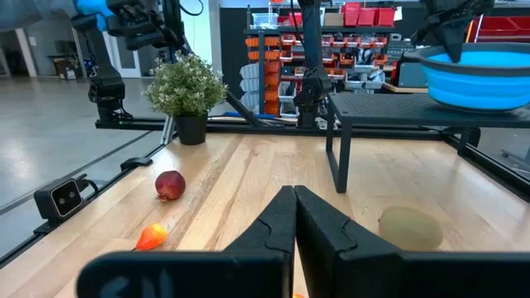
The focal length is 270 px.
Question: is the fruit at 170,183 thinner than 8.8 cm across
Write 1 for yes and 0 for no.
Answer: 1

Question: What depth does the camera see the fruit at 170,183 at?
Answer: 42.5 cm

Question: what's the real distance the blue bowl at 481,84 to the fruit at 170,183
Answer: 49.8 cm

